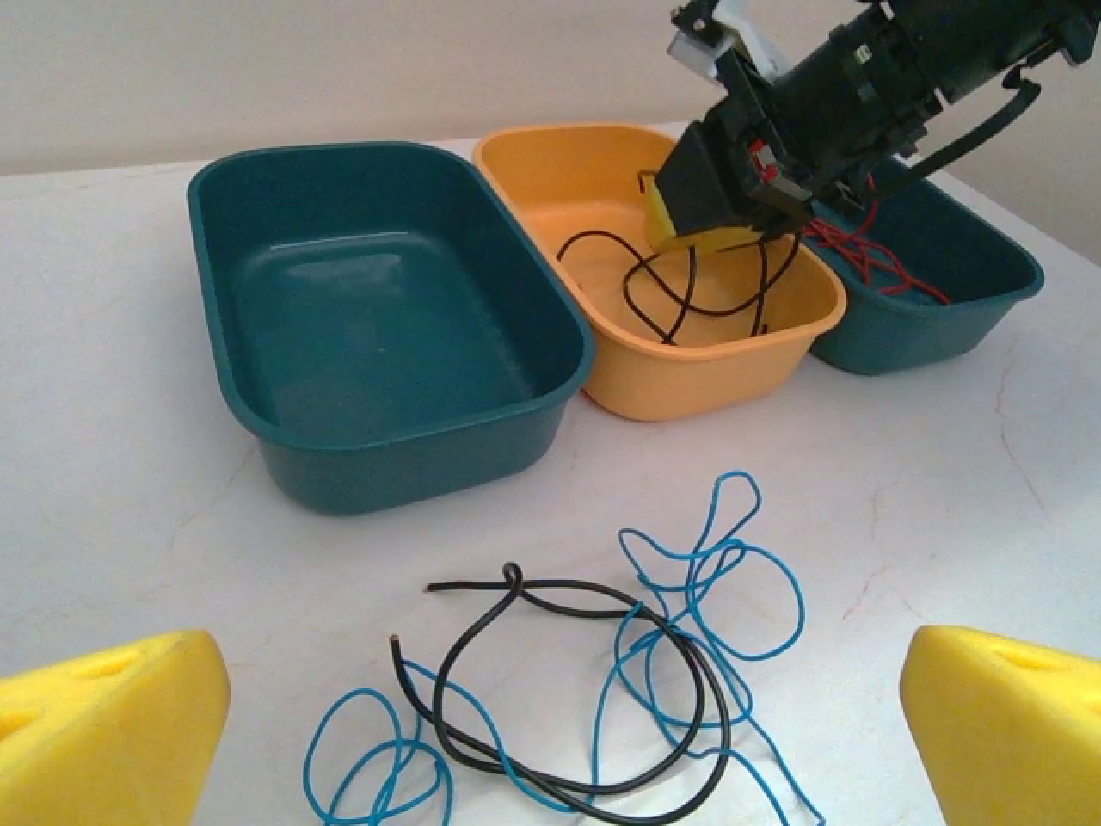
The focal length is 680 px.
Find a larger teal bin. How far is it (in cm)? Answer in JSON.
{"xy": [413, 448], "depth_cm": 27.0}
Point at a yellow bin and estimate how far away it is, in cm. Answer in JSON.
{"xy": [716, 370], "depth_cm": 34.4}
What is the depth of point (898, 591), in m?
0.32
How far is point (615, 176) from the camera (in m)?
0.51
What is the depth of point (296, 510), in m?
0.31
